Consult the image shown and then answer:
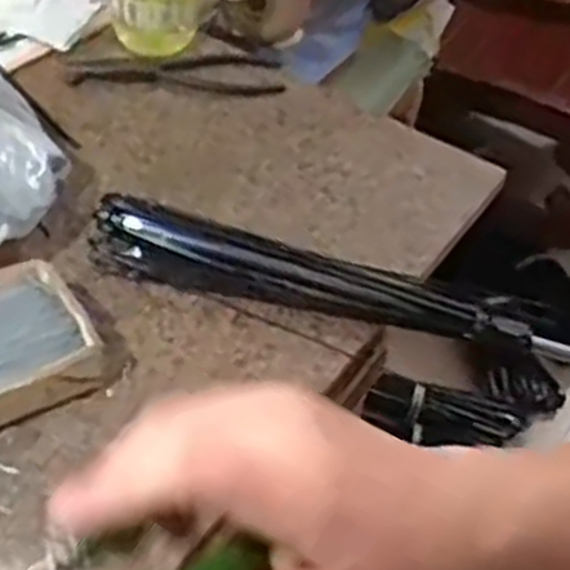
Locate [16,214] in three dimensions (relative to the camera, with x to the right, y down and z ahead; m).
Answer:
(-0.173, -0.045, 0.603)

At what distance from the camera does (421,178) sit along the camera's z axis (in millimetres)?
746

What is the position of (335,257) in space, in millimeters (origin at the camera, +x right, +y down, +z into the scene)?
(36, -19, 667)

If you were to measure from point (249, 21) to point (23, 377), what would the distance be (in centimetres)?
50.7

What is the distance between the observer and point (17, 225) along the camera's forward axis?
599 millimetres

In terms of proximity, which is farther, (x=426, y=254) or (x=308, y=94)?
(x=308, y=94)

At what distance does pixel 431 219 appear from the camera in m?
0.71

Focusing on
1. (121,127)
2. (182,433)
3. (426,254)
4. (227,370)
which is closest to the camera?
(182,433)

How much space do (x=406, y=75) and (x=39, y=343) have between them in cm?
72.5

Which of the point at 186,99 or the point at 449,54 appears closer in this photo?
the point at 186,99

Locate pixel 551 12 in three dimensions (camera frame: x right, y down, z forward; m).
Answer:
(0.381, -0.389, 1.390)

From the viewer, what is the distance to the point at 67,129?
0.74m

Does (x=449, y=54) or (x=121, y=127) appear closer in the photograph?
(x=121, y=127)

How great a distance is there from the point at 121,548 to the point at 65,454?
282mm

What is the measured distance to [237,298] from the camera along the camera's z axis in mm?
622

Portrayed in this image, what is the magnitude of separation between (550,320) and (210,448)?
1.61 metres

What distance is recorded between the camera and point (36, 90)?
773mm

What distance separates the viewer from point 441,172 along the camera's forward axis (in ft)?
2.46

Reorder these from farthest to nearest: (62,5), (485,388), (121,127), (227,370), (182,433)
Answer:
(485,388) > (62,5) > (121,127) > (227,370) > (182,433)

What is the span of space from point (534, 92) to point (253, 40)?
0.84 metres

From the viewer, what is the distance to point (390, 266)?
68.0 centimetres

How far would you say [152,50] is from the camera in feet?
2.71

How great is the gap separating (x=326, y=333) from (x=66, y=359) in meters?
0.17
